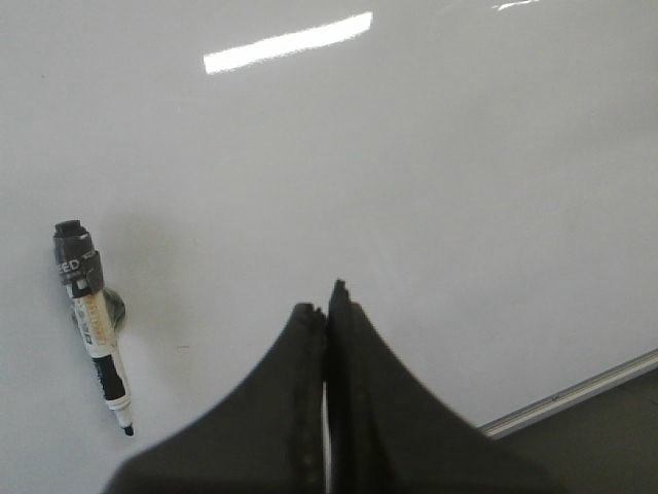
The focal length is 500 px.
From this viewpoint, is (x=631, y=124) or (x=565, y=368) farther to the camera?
(x=565, y=368)

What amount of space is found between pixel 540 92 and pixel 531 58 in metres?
0.03

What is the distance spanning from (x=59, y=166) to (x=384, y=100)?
20.3 centimetres

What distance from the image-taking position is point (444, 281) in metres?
0.38

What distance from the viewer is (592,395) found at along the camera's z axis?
0.44 meters

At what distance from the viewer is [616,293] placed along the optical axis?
0.42 meters

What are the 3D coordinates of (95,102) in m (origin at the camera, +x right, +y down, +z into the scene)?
(-0.135, -0.070, 0.292)

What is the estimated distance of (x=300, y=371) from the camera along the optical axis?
89 millimetres

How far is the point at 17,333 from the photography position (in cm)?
30.8

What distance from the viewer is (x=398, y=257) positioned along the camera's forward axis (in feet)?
1.19

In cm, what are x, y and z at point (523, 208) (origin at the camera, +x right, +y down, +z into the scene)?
(14.5, -1.2, 37.8)

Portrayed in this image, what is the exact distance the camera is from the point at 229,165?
1.046 ft

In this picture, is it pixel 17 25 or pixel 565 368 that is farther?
pixel 565 368

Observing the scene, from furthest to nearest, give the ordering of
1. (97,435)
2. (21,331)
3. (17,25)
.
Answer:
(97,435), (21,331), (17,25)

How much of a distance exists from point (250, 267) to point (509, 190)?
196mm

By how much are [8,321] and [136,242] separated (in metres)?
0.09

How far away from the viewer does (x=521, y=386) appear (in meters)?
0.42

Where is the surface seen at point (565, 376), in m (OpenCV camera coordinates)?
(0.198, 0.127, 0.427)

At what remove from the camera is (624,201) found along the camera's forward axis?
15.70 inches

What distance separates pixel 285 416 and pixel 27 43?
288 mm

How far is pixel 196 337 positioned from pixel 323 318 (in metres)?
0.24

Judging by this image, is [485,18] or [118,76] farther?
[485,18]

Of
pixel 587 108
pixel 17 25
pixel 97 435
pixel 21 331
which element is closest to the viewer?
pixel 17 25
